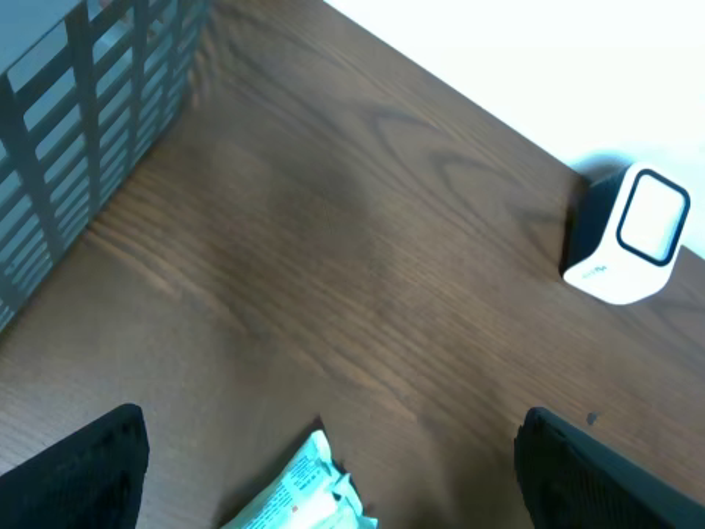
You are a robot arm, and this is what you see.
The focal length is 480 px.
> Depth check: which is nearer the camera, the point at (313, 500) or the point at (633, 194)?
the point at (313, 500)
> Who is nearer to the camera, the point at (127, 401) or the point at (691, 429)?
the point at (127, 401)
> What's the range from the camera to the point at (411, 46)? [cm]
51.4 centimetres
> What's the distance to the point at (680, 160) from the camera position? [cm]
51.5 centimetres
